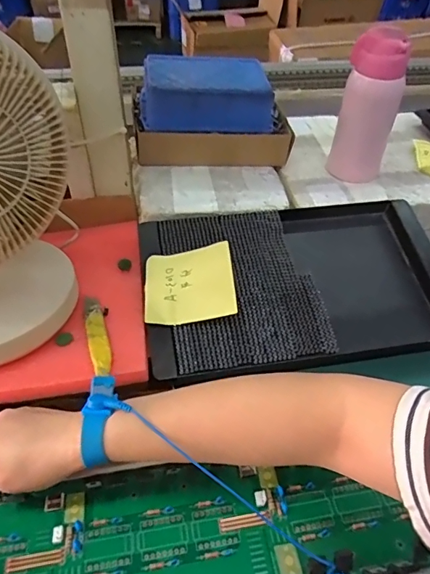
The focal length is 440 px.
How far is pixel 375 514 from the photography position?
1.295ft

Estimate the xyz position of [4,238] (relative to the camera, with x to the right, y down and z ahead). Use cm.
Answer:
(-19.5, -4.5, 41.0)

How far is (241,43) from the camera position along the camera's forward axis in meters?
1.70

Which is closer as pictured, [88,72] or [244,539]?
[244,539]

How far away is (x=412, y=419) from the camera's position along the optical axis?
0.29m

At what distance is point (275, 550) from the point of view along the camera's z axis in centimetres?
37.5

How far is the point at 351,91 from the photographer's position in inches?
24.07

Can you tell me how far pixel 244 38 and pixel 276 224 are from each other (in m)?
1.40

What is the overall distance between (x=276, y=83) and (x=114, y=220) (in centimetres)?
75.5

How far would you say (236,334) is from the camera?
1.591ft

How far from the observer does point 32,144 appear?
397 millimetres

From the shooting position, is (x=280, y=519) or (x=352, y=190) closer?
(x=280, y=519)

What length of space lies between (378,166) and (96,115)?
427 millimetres

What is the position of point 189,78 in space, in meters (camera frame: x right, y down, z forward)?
(-0.037, -0.300, 0.635)

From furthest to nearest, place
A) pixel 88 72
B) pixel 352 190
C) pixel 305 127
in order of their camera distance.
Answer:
pixel 305 127 → pixel 352 190 → pixel 88 72

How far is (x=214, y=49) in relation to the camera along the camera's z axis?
1.74 m

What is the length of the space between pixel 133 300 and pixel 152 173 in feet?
0.74

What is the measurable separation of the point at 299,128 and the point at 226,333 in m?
0.47

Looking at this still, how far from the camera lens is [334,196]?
2.123ft

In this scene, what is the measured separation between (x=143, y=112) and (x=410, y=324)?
1.534ft

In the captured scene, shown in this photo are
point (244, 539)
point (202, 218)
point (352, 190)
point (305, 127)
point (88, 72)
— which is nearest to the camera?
point (244, 539)

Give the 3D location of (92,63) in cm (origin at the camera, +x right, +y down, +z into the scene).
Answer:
(-13.7, -25.0, 49.5)

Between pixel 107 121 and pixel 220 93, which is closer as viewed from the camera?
pixel 107 121
